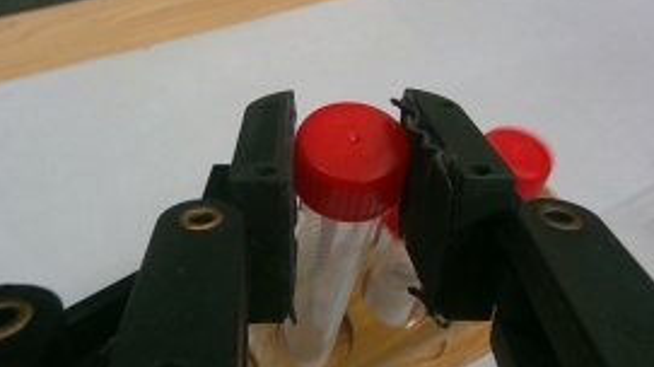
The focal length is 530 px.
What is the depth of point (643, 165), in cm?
31.6
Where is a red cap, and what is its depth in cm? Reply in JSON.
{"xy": [524, 150], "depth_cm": 14.8}
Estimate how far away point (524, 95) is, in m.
0.35
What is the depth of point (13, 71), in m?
0.37
